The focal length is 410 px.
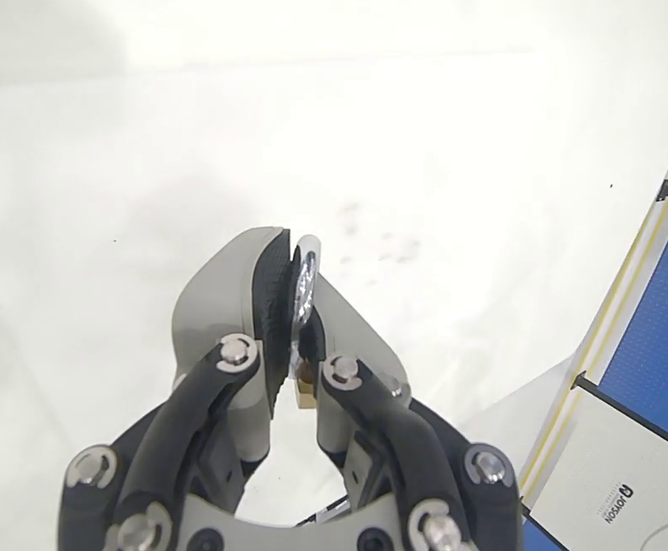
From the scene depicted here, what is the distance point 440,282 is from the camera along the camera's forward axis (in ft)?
0.982

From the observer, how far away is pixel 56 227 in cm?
13.4

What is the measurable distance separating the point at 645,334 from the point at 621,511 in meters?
1.563

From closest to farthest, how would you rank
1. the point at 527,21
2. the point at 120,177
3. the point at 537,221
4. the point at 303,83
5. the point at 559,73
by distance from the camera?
the point at 120,177, the point at 303,83, the point at 527,21, the point at 559,73, the point at 537,221

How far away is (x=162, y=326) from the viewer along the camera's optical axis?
179 millimetres

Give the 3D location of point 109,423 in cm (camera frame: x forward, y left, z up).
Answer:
(18.7, 10.9, -7.3)

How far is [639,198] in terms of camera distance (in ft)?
1.595

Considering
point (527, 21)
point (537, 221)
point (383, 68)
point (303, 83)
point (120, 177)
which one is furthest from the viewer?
point (537, 221)

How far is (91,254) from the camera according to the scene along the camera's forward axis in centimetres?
14.5

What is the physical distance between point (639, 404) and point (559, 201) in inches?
136.66

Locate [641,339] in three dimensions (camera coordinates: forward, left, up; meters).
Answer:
(2.901, -2.148, -0.445)

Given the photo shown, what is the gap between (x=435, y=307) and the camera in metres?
0.315

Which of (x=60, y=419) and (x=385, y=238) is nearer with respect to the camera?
(x=60, y=419)

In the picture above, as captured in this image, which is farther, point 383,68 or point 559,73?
point 559,73

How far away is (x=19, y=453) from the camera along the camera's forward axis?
165 mm

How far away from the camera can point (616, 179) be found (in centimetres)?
41.2

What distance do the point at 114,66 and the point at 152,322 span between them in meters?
0.104

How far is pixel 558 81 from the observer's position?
0.271 m

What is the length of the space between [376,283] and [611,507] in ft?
14.092

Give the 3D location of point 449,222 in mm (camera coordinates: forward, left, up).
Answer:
(271, -76, 35)

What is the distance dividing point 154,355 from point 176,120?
0.107 m

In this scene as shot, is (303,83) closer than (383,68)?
Yes

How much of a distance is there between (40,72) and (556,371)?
139.79 inches
